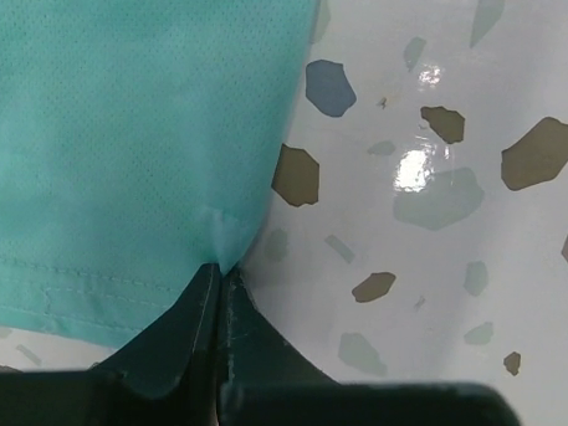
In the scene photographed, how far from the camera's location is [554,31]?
0.390 ft

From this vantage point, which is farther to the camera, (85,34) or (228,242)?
(228,242)

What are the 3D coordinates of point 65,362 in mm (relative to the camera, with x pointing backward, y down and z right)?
(-170, 54, -79)

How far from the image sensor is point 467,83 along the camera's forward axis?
0.125 meters

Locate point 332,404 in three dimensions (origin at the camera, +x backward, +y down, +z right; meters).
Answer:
(-0.033, 0.013, 0.003)

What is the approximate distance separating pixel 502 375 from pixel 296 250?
3.10 inches

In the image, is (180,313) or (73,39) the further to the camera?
(73,39)

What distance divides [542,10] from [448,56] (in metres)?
0.023

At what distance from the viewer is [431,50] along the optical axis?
0.122 m

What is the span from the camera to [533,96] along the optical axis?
12.5 cm

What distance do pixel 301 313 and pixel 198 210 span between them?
0.047m

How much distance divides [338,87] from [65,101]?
0.249ft

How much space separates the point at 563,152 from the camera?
13.1 cm

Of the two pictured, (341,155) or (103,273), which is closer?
(341,155)

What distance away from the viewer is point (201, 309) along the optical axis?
10.3cm

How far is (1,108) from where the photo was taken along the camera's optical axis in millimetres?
133

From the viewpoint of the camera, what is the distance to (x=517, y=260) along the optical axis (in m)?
0.144

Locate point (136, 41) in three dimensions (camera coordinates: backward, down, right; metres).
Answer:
(-0.125, -0.046, -0.039)

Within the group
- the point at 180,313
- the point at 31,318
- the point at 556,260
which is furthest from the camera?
the point at 31,318

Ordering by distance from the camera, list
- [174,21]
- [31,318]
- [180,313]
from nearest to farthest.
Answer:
[180,313] → [174,21] → [31,318]

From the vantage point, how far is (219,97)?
5.05 inches

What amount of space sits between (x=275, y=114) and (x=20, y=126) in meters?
0.074

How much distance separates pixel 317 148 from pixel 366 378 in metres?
0.080
